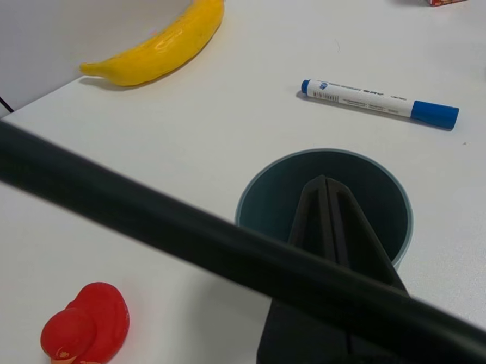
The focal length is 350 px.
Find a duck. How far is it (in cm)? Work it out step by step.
Position in the image: (84, 327)
Edge pixels: (65, 308), (112, 357)
Size in pixels = sqrt((112 - 65)**2 + (357 - 308)**2) = 68 px
Actual size ~ 4.1 cm
Distance = focal length * actual size / size in pixels = 350 * 4.1 / 68 = 21.1 cm
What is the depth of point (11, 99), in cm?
37.1
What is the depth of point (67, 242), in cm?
27.5
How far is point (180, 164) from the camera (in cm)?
31.0
